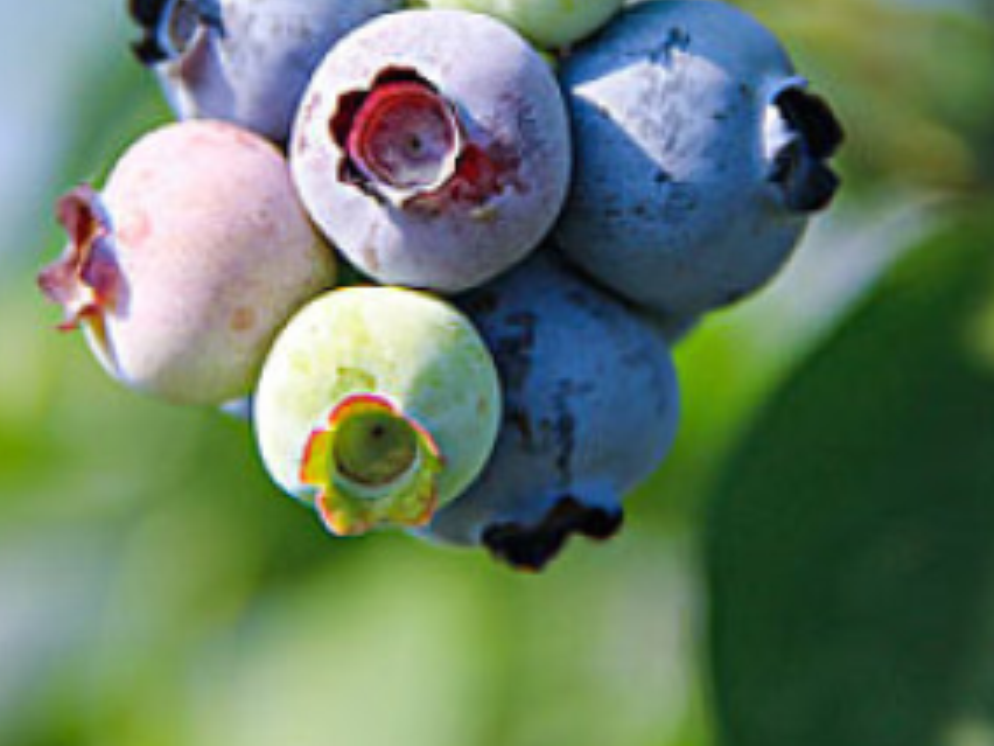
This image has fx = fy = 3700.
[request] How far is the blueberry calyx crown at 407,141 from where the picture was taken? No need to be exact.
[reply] Approx. 17 cm
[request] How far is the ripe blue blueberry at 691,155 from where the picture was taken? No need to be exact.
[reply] Approx. 17 cm
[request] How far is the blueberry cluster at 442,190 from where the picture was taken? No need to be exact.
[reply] Approx. 17 cm
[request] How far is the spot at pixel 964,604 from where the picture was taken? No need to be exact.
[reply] Approx. 22 cm
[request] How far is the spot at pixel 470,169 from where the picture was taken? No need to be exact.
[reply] Approx. 17 cm
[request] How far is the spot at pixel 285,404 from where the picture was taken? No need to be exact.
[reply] Approx. 17 cm
